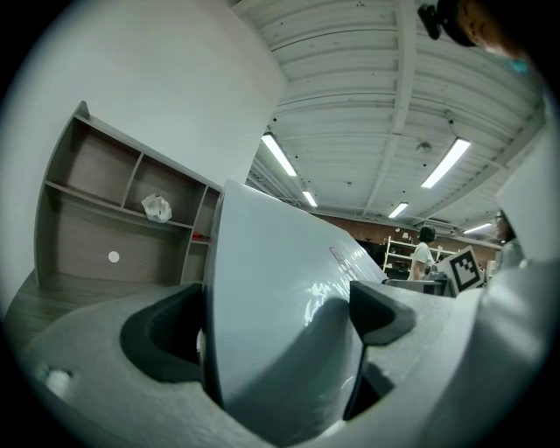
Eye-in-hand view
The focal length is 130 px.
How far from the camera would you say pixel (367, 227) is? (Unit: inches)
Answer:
Close to 178.8 in.
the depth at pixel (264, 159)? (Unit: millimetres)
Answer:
3094 mm.
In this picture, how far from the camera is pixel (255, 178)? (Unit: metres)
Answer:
Roughly 4.285 m.
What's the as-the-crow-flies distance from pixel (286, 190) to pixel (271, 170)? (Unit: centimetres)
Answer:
I'd say 118.4 cm.
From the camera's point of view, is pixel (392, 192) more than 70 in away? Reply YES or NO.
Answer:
YES.
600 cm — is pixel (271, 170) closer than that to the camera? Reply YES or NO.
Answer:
YES.
